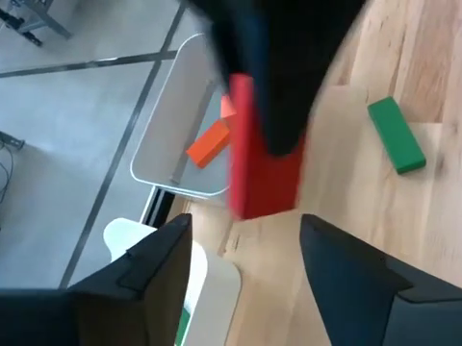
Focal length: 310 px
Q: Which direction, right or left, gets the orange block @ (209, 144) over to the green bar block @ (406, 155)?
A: right
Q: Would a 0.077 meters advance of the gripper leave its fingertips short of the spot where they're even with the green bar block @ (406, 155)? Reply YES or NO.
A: YES
